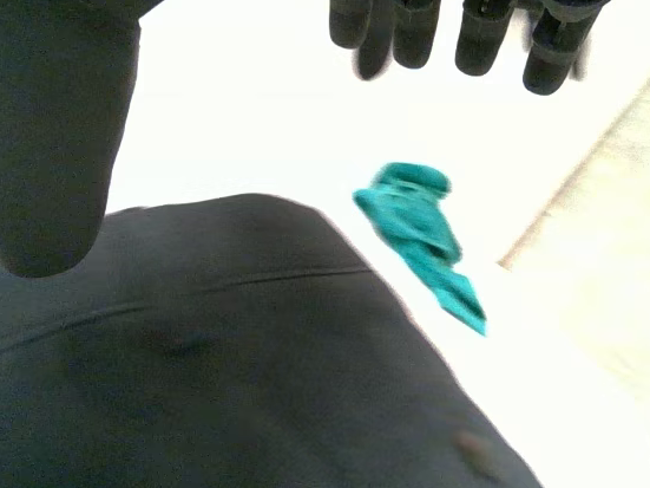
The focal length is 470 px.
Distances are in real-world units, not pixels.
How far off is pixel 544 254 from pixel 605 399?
1.152ft

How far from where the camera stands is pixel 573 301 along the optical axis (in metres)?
0.812

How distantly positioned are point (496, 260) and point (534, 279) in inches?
3.66

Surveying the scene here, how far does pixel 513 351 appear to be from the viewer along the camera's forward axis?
0.564 meters

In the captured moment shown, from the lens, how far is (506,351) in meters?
0.552

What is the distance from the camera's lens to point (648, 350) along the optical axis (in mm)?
685

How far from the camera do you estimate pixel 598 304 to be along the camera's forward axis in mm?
773

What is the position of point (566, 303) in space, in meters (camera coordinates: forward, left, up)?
(0.822, -0.430, -0.105)

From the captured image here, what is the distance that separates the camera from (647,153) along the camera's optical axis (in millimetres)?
785

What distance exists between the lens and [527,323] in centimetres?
69.9

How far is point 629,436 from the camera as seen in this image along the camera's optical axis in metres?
0.541

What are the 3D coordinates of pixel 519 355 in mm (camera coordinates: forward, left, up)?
(563, -236, -134)

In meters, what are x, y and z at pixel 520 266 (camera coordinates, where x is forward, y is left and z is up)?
(0.933, -0.395, -0.045)

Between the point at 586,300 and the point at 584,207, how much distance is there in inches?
7.09

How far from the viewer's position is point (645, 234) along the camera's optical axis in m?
0.743
